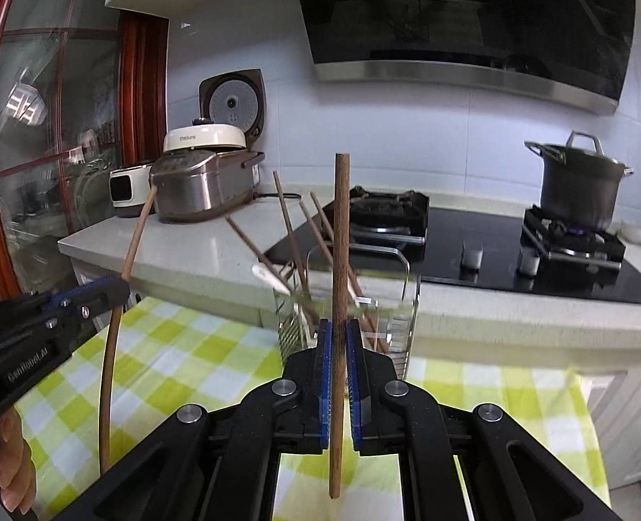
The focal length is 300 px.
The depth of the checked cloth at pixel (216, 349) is 44.5 centimetres.
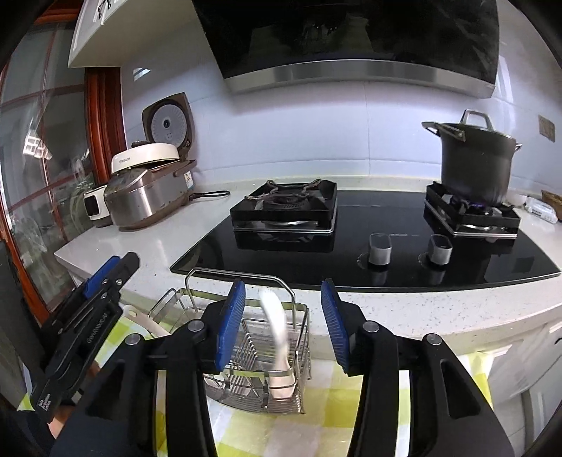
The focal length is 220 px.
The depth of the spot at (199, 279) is 32.8 centimetres.
